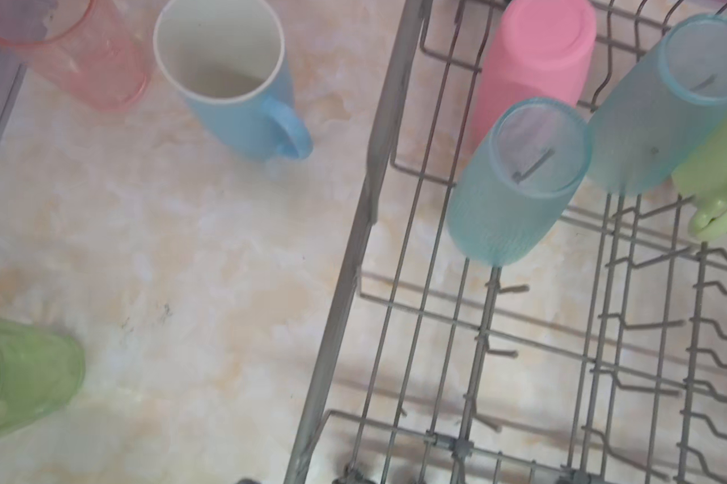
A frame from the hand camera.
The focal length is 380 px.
- the racked teal tumbler located at 526,168 measured length: 11.7 centimetres.
- the racked teal tumbler located at 526,168 width, estimated: 6.0 centimetres.
- distance from the racked teal tumbler located at 526,168 to the blue mug located at 220,43: 25.4 centimetres.
- the blue mug located at 220,43 z-depth: 29.6 centimetres.
- the dish rack located at 719,378 range from camera: 36.7 centimetres.
